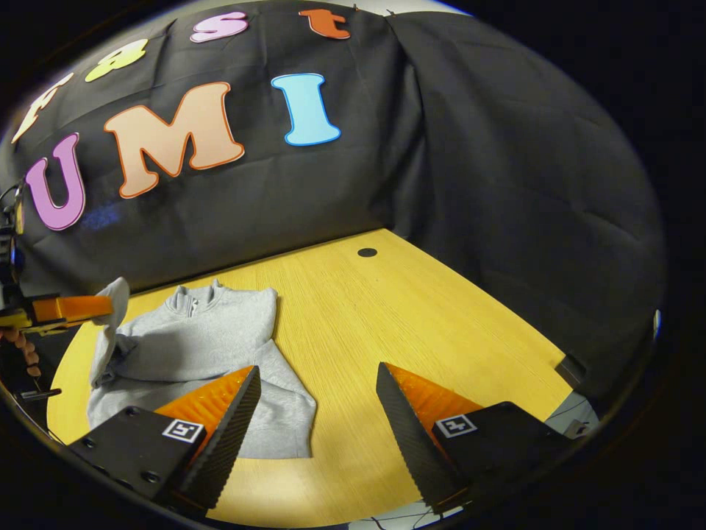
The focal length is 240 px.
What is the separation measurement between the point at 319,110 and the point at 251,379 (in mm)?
754

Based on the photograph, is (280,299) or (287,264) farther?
(287,264)

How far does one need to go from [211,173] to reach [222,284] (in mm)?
343

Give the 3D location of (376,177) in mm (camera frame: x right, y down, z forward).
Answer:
(85, -326, 730)

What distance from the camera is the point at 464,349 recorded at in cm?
33.3

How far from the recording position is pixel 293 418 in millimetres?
235

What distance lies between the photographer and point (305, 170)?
2.026 feet

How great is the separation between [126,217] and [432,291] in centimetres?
80.4

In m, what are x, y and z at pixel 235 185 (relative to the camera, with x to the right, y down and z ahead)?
(-0.304, -0.245, 0.542)

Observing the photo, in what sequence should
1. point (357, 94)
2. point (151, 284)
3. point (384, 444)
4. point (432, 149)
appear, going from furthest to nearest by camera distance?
point (432, 149) → point (357, 94) → point (151, 284) → point (384, 444)

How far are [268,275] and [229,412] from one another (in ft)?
1.75

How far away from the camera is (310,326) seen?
40.8 centimetres

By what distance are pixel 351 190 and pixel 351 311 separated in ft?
1.47

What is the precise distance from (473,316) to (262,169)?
64.0cm

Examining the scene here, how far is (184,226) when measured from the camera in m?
0.51

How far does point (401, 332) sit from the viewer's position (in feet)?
1.25

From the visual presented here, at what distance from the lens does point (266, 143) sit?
53.7 cm

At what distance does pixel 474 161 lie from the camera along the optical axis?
0.69 meters

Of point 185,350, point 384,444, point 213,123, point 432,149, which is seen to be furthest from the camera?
point 432,149

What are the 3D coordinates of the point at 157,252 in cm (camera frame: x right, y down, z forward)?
(-53.7, -4.6, 49.0)

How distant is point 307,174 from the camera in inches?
24.58

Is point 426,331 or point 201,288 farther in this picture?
point 201,288
